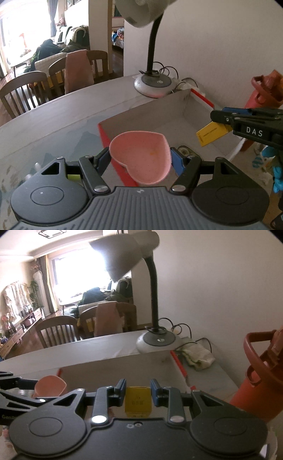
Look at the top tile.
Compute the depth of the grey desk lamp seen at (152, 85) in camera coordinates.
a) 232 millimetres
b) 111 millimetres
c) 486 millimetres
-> c) 486 millimetres
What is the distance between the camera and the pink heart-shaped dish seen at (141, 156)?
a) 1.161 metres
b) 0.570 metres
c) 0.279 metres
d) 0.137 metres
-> d) 0.137 metres
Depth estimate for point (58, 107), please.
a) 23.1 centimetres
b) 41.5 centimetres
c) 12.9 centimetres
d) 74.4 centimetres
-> b) 41.5 centimetres
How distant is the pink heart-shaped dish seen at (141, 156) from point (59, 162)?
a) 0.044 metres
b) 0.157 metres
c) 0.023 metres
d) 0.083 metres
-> d) 0.083 metres
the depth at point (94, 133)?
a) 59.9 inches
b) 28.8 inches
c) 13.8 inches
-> c) 13.8 inches
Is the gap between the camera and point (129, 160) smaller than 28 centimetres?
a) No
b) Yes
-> b) Yes
